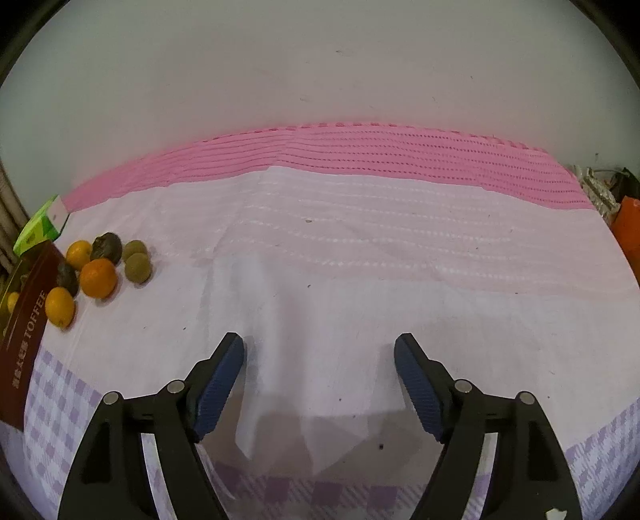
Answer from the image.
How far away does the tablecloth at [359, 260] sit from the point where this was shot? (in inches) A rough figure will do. 7 inches.
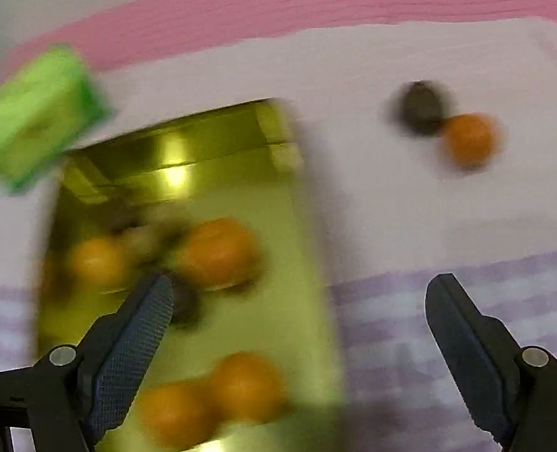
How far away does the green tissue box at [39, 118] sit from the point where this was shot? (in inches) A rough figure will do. 12 inches.
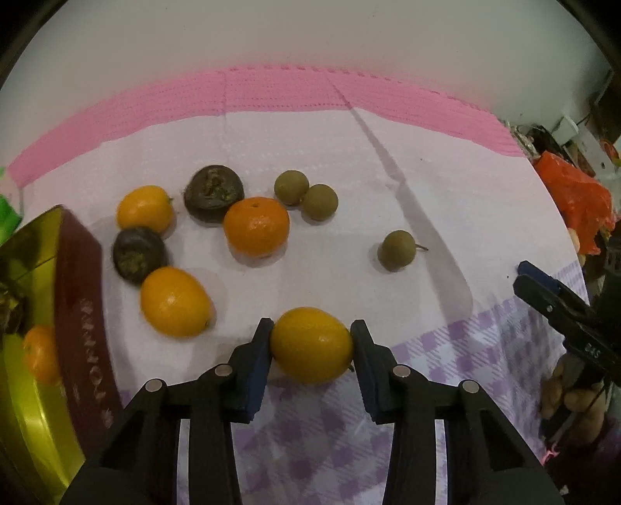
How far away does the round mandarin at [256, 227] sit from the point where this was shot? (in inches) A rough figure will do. 5 inches.
